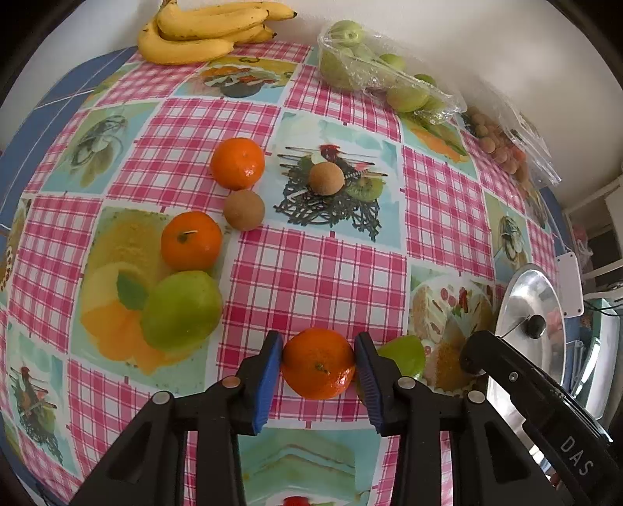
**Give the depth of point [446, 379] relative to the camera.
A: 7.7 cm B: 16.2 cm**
B

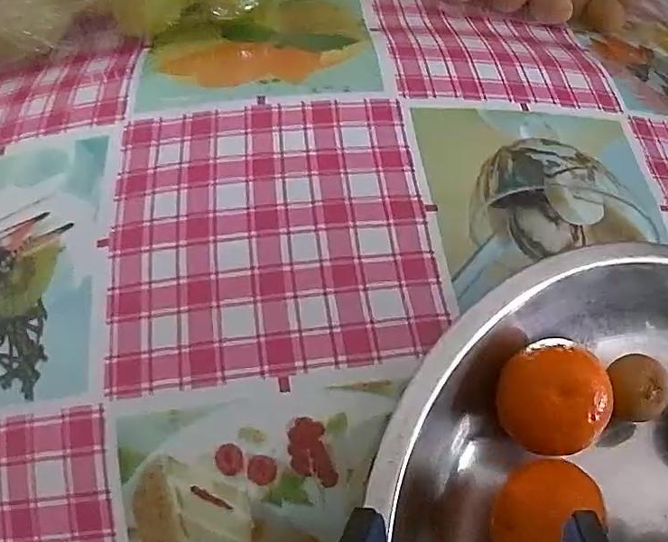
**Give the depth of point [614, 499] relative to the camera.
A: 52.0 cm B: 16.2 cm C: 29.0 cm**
B

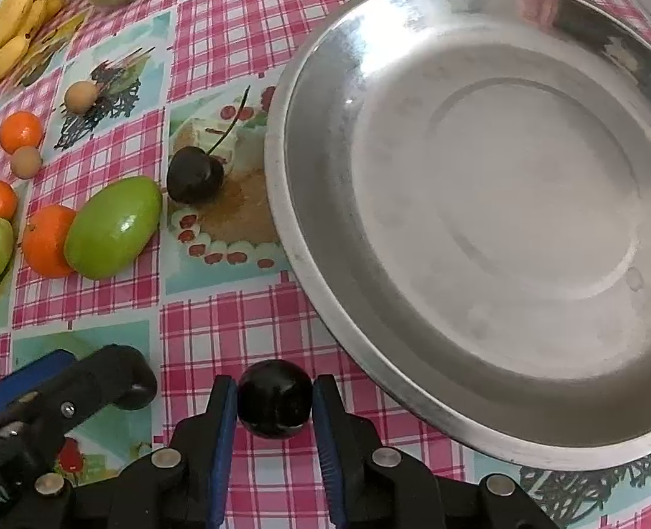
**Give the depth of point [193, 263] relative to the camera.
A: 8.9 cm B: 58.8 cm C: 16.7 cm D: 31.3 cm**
C

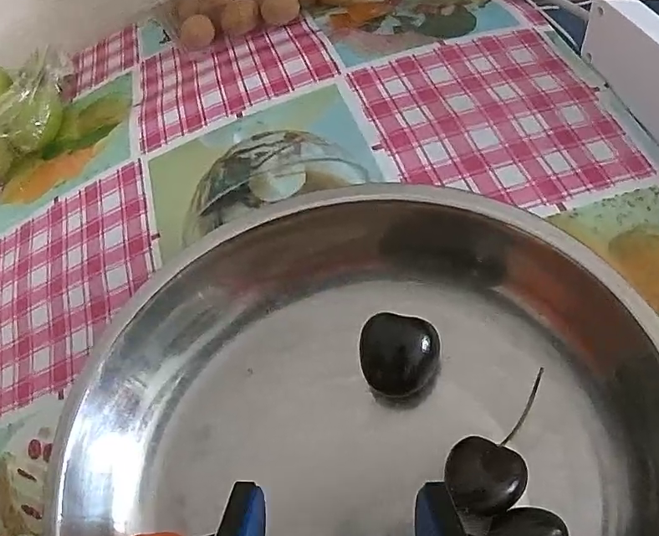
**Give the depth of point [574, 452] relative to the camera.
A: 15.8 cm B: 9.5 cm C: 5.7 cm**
A

